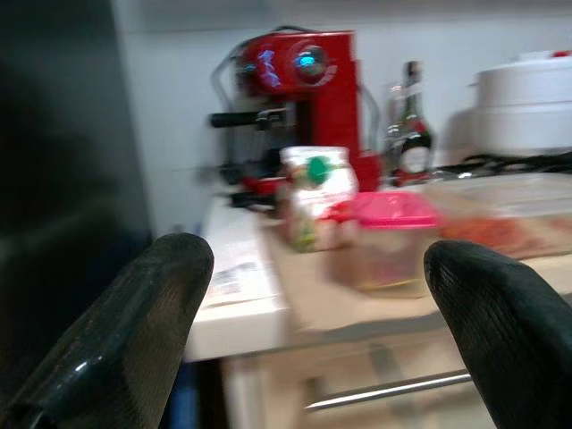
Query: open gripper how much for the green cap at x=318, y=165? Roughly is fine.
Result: ~1 inch
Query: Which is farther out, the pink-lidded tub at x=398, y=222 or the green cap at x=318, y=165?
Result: The green cap
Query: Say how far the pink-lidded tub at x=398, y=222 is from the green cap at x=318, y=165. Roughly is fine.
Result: ~5 inches
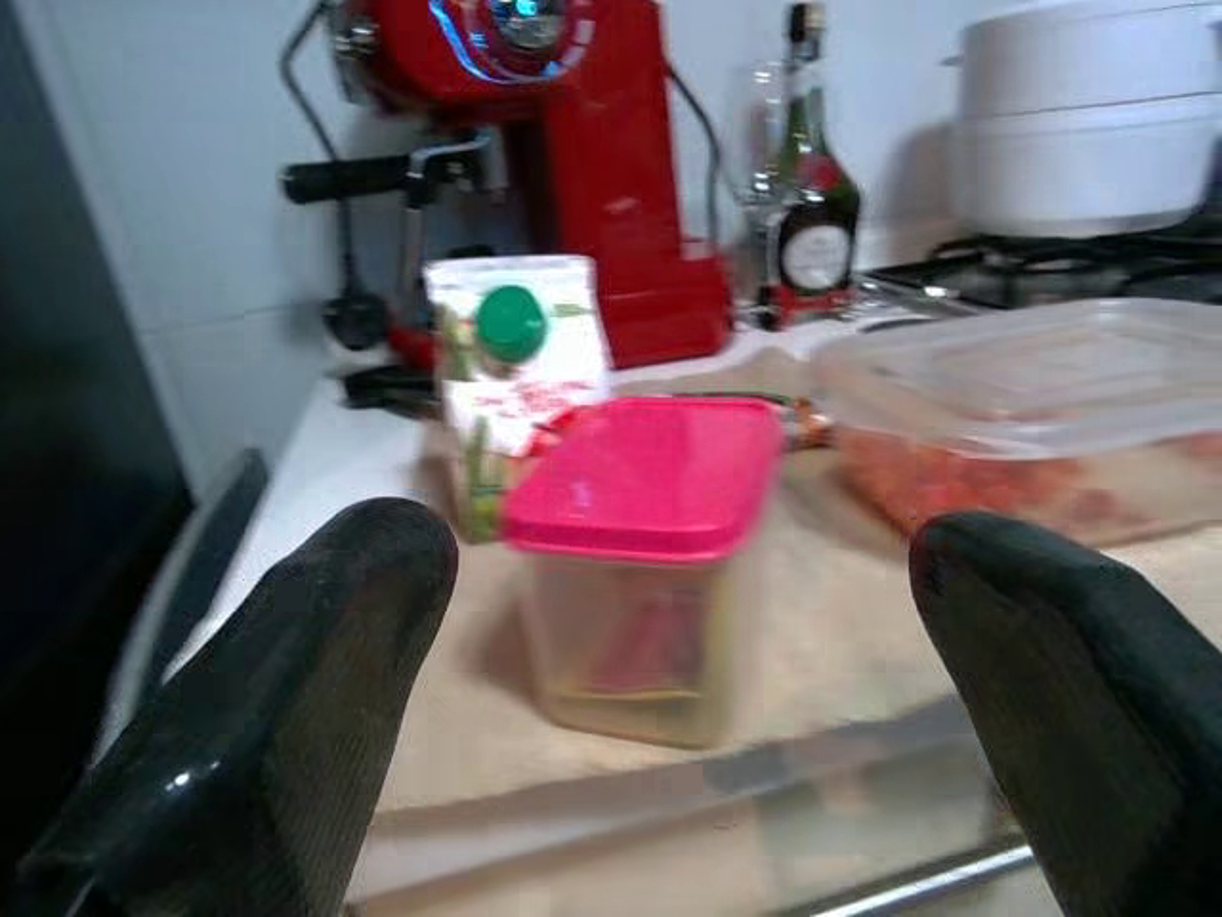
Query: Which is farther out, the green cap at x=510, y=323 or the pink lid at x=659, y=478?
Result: The green cap
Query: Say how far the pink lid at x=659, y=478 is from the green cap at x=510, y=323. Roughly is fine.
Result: ~4 inches
